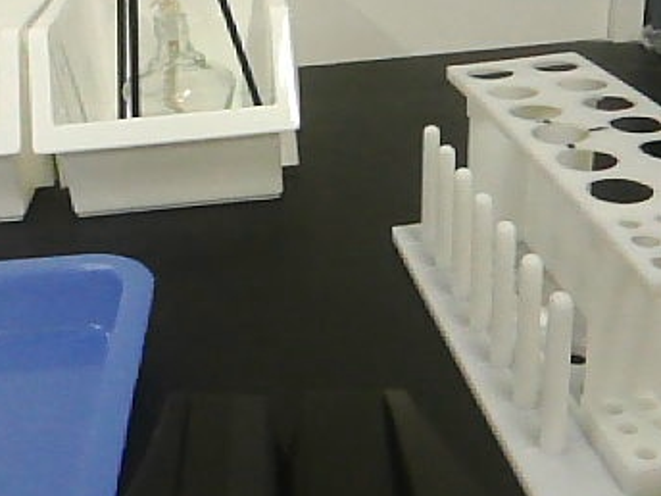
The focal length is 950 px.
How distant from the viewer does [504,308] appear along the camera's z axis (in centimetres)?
40.6

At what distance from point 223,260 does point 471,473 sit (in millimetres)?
208

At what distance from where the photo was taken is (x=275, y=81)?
553mm

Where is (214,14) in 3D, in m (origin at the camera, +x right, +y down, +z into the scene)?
(-0.080, -0.162, 0.650)

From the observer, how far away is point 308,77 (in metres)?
0.799

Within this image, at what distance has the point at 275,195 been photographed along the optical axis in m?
0.591

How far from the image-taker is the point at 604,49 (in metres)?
0.816

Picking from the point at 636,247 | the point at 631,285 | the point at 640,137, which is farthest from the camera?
the point at 640,137

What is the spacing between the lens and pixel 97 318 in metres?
0.461

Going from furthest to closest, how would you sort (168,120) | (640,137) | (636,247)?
(168,120)
(640,137)
(636,247)

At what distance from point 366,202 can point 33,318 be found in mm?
215

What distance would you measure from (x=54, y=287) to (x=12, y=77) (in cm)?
15.7

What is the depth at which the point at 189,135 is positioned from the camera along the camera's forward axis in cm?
54.3

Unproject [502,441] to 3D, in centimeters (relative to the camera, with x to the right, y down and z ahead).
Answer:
(6.7, 7.6, 38.1)

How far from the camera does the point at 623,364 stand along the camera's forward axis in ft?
1.195

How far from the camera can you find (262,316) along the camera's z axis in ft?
1.554

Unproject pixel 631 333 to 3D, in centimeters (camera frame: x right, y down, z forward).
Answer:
(11.0, 3.1, 35.8)

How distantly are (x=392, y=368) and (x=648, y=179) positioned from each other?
0.140m

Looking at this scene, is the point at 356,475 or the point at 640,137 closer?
the point at 356,475

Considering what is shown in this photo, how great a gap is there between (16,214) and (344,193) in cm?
20.5

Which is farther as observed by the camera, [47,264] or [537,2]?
[537,2]

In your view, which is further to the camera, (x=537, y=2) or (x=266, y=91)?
(x=537, y=2)

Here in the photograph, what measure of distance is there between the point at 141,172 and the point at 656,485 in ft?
1.130
